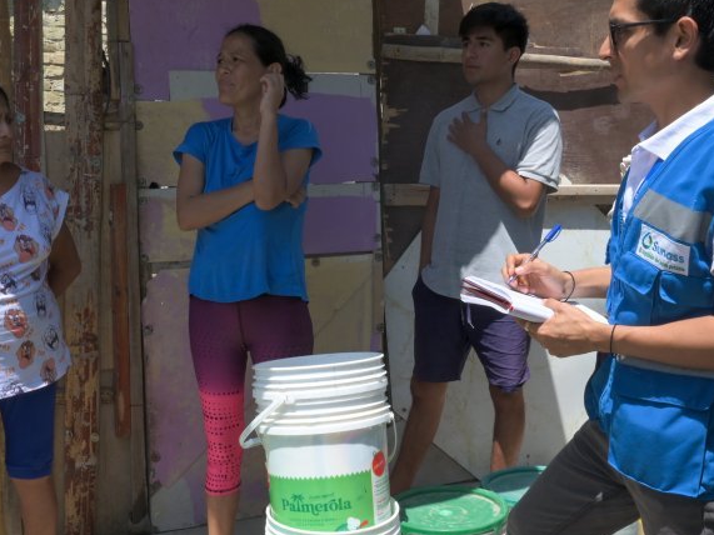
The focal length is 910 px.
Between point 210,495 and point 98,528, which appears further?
point 98,528

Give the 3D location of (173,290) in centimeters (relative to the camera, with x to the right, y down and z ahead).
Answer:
(-78, 10, 383)

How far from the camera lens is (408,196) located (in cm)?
427

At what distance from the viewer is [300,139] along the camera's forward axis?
3140 millimetres

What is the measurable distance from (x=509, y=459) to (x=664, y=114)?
2091 mm

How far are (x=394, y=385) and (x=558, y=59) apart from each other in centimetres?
184

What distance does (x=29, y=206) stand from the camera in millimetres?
3035

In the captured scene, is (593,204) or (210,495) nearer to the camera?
(210,495)

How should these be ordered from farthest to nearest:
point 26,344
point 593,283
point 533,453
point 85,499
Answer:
1. point 533,453
2. point 85,499
3. point 26,344
4. point 593,283

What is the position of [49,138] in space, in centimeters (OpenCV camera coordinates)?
(-125, -52, 365)

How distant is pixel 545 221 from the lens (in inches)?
184

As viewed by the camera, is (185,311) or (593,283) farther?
(185,311)

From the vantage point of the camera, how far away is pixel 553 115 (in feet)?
11.8

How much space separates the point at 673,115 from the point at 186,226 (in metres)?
1.74

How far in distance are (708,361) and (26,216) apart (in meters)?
2.20

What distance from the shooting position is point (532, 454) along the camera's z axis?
4606mm

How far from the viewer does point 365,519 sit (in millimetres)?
2541

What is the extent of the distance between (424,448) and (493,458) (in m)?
0.28

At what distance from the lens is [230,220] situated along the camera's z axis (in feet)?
10.2

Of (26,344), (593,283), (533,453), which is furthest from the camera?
(533,453)

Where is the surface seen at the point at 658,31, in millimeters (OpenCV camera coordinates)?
(615, -481, 1866)

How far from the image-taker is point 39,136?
356cm

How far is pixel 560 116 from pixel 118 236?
7.75 ft
